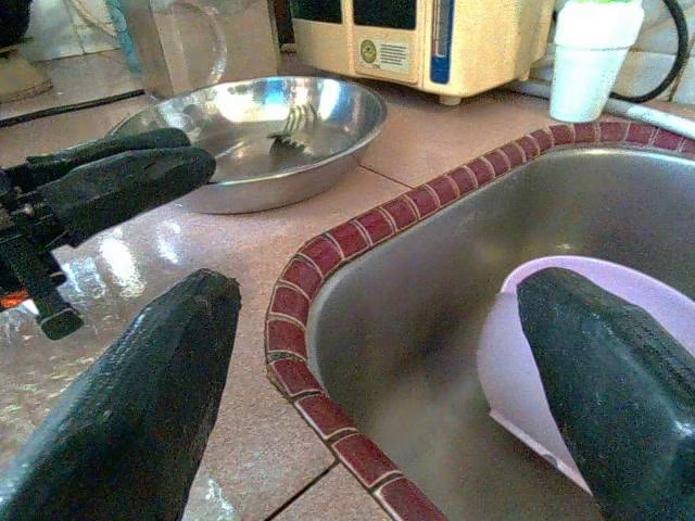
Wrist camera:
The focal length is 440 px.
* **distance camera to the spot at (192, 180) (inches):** 7.8
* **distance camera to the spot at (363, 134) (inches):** 11.4
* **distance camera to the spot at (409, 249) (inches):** 10.0
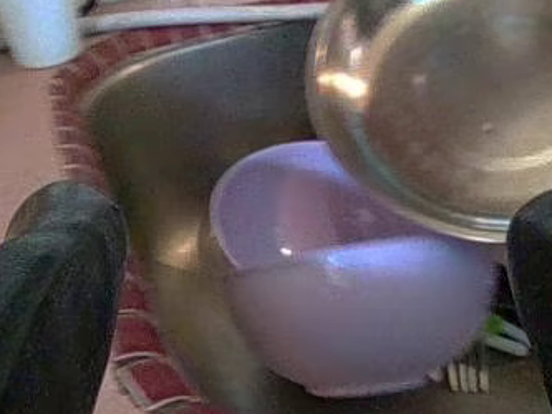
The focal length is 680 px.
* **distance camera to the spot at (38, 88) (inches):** 13.7
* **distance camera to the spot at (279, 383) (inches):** 12.9
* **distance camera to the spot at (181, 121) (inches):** 15.8
